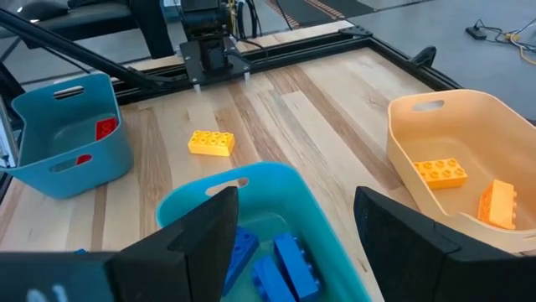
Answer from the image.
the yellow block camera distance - 16.0 inches
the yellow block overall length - 2.7 inches
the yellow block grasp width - 1.5 inches
